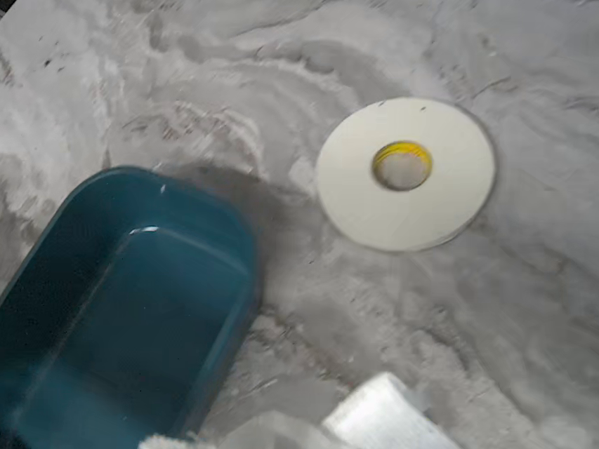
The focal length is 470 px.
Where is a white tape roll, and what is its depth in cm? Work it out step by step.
Position in the image: (404, 159)
Opposite edges: (317, 174), (494, 174)
Size in pixels = 494 - 317 = 177 px
True size ≈ 12.2 cm
Distance = focal length * true size / size in pixels = 470 * 12.2 / 177 = 32.4 cm
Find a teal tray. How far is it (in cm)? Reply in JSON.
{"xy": [95, 360], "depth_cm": 36.4}
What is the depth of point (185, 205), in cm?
34.4
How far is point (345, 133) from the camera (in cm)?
37.1
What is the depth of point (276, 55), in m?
0.44
